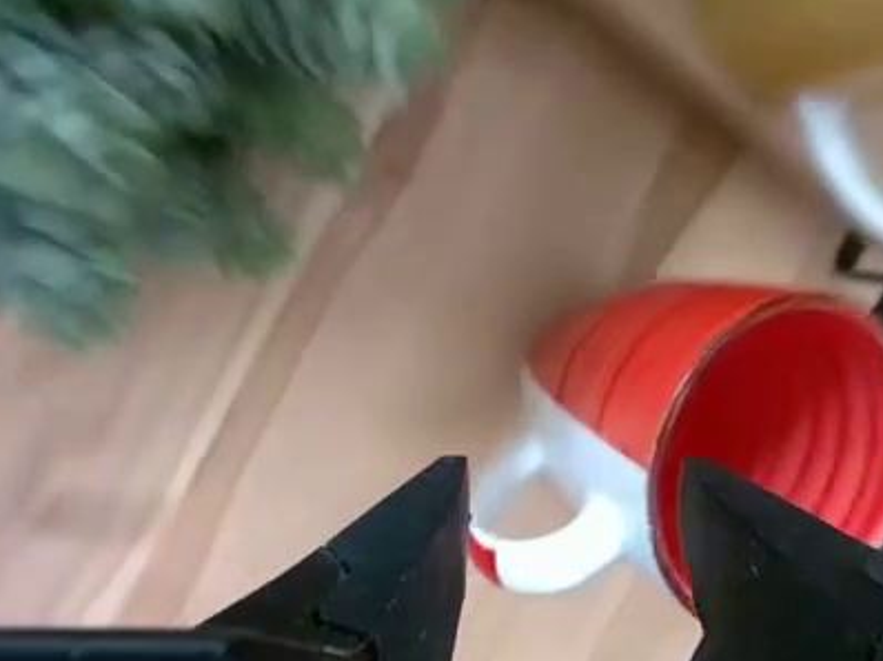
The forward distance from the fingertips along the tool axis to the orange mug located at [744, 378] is 10.6 centimetres.
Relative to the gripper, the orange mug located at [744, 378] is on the right.
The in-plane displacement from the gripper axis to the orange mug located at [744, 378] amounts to 5.7 centimetres right and 2.2 centimetres down.
